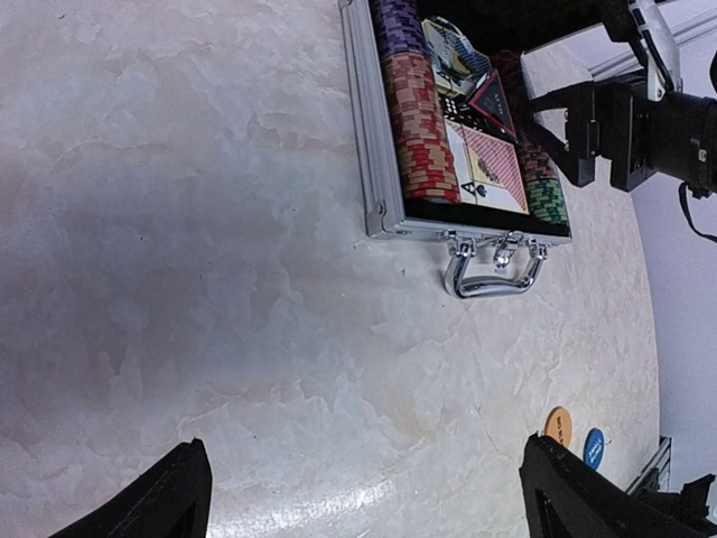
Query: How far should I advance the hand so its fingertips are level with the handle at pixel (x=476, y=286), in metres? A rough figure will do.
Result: 0.18 metres
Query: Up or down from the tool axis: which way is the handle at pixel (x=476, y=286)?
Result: down
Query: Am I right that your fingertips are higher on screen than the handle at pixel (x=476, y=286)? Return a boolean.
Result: false
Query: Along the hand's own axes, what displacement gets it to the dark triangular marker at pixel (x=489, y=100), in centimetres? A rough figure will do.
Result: right 11 centimetres, then up 8 centimetres, then forward 27 centimetres
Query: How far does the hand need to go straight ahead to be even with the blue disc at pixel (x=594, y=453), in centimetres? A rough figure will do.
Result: 16 centimetres
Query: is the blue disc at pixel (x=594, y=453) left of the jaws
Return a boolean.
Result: false
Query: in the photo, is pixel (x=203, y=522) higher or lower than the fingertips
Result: lower
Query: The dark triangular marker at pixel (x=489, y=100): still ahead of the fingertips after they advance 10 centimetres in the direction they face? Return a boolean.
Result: true
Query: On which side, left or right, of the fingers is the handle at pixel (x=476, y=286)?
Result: right
